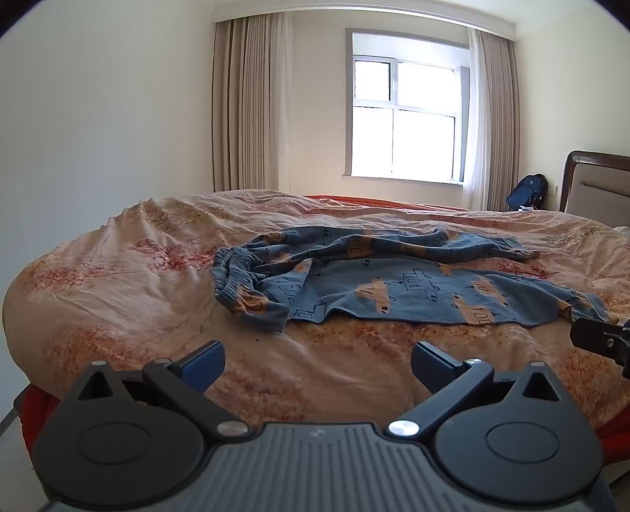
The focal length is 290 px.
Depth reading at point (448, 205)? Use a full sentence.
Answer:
Point (448, 205) appears at a camera distance of 287.4 cm.
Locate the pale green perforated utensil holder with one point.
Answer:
I can't tell, because I don't see any pale green perforated utensil holder.
